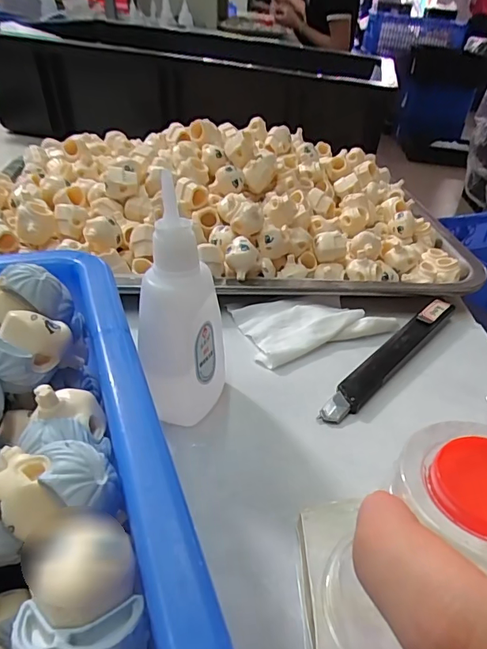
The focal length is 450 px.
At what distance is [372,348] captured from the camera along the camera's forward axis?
25.5cm

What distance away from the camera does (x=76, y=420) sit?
12.4cm

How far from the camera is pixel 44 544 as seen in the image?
8.6cm

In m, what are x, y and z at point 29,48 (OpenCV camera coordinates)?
(-0.206, -0.263, 0.512)

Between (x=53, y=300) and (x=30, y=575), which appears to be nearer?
(x=30, y=575)

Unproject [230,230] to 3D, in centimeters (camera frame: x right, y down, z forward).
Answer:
(-0.7, -5.6, 29.0)

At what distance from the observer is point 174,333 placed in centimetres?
17.4

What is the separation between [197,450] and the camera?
0.185 meters

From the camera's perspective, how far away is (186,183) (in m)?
0.309

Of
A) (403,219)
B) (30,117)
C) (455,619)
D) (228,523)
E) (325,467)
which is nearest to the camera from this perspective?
(455,619)

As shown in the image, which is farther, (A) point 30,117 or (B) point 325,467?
(A) point 30,117

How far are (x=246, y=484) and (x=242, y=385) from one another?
0.062 meters

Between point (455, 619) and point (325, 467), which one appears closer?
point (455, 619)

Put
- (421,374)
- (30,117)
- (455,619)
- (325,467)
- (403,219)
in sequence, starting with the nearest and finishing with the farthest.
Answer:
(455,619) → (325,467) → (421,374) → (403,219) → (30,117)

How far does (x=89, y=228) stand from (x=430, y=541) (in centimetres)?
26.1

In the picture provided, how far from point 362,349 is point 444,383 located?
0.049 m

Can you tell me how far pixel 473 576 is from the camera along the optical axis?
0.061 meters

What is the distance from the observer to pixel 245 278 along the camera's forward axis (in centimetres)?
27.7

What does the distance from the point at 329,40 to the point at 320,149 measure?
6.948ft

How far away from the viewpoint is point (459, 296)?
0.282m

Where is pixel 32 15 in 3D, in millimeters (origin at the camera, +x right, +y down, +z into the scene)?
(-502, -730, 1281)

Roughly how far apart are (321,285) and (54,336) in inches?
6.83

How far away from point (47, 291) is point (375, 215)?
10.94 inches
